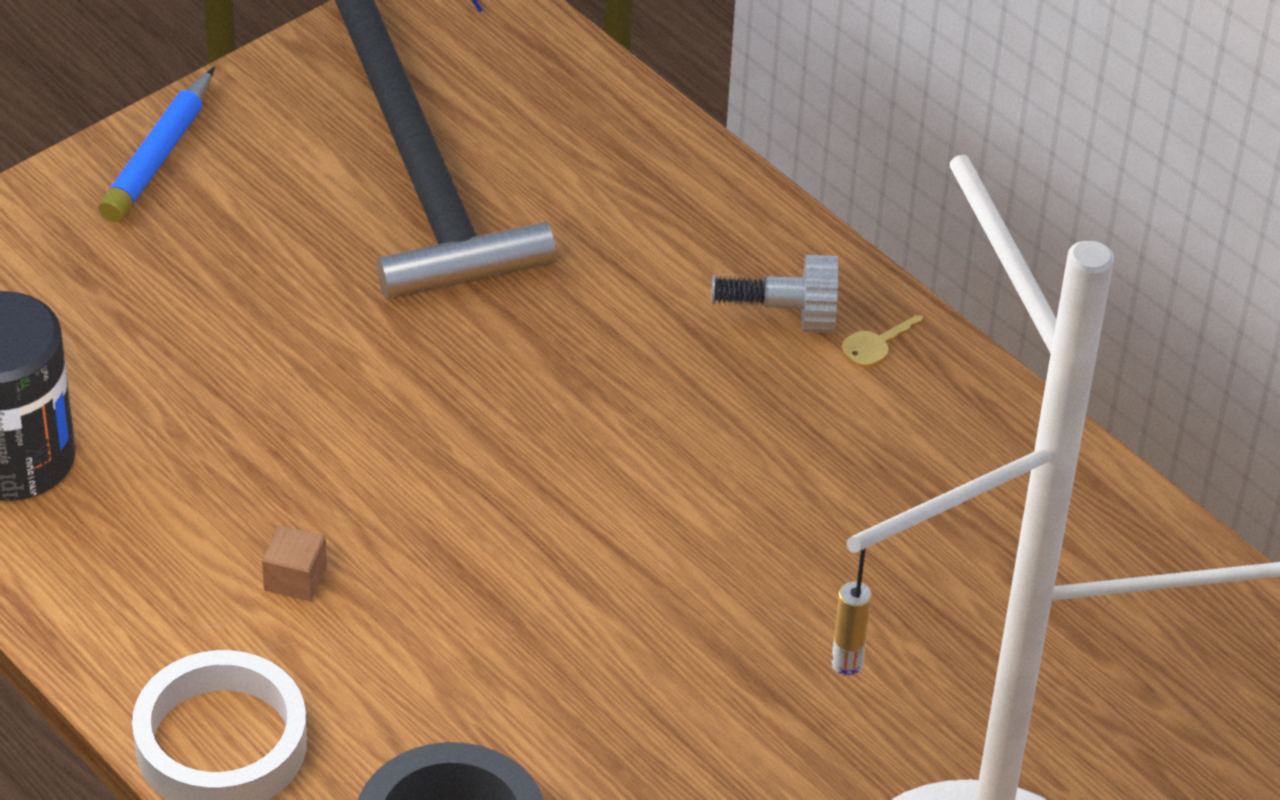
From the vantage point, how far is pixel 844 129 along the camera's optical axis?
2793mm

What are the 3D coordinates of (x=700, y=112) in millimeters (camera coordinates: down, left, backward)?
(-190, -40, -2404)

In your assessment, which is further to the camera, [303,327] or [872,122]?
[872,122]

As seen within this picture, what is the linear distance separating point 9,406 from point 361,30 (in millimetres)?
445

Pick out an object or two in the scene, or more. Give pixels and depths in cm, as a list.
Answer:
- hammer [432,181]: 231.5 cm
- marker [154,150]: 233.8 cm

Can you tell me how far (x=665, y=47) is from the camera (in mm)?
3779

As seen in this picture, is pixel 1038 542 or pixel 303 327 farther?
pixel 303 327

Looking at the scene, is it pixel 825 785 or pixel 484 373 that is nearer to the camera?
pixel 825 785

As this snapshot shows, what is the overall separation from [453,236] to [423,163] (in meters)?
0.07

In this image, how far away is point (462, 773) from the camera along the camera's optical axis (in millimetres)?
1981

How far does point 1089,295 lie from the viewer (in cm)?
161.8

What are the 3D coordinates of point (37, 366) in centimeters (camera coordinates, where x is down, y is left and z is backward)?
(-1.9, 34.6, -208.2)

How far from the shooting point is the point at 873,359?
7.389 ft

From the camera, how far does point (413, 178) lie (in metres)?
2.33

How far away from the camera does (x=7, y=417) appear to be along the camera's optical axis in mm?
2096

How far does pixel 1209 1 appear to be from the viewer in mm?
2388

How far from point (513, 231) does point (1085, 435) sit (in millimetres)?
380

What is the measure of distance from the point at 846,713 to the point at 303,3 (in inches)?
74.73
